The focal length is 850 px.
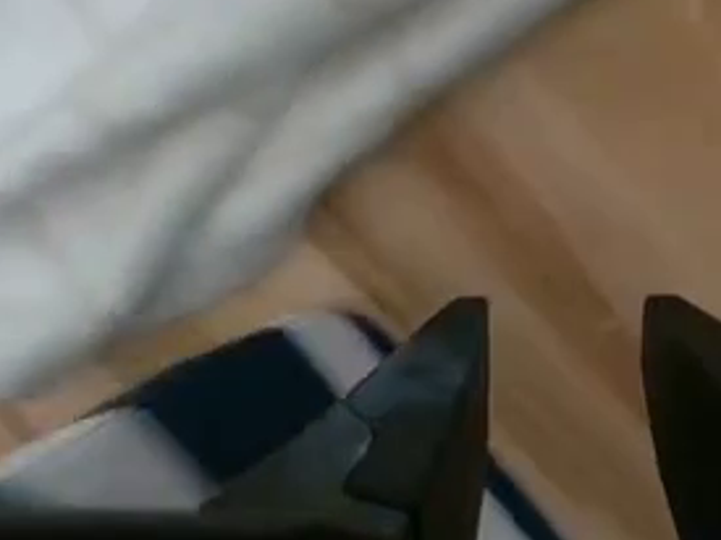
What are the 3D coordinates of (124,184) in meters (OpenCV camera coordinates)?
(-0.070, -0.026, 0.270)

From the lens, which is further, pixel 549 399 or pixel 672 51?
pixel 549 399

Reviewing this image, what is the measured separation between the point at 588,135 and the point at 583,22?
1.13 inches

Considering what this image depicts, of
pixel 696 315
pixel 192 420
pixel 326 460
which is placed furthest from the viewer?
pixel 192 420

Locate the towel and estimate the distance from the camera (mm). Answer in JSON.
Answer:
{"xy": [48, 17], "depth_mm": 259}

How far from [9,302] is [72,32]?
0.320ft

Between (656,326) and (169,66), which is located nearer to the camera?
(656,326)

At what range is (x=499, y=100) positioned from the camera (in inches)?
8.63

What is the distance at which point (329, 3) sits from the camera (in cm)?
22.1

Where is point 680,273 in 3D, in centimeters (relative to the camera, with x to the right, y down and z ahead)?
(8.5, 0.1, 21.7)

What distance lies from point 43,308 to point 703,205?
20.9 cm

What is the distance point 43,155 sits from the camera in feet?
0.919

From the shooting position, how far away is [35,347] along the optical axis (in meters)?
0.301

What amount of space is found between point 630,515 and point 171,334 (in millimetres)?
157

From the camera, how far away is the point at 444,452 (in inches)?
2.63

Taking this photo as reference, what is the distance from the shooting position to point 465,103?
0.223 meters

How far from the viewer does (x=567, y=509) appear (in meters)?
0.260

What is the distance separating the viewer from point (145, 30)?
0.246 metres
